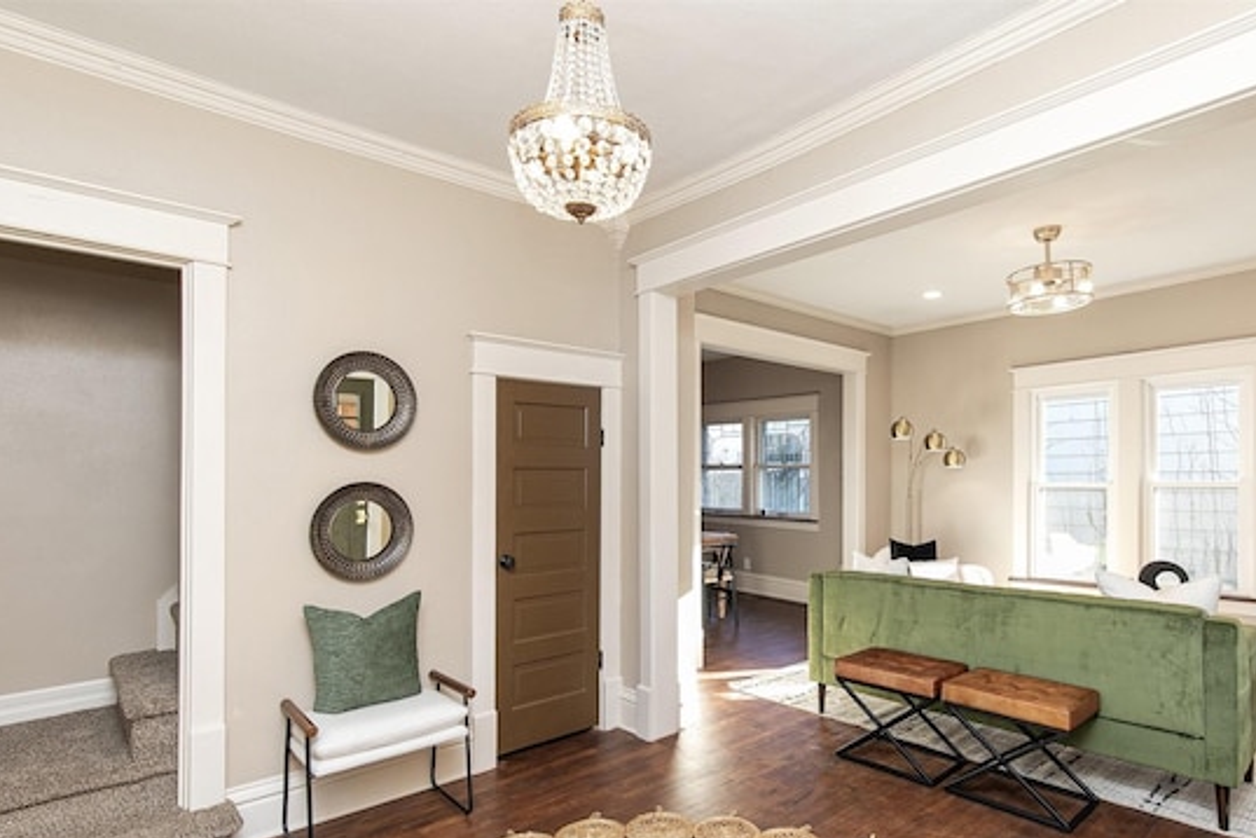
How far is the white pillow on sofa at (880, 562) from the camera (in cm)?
455.5
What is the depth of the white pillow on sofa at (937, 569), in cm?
446.9
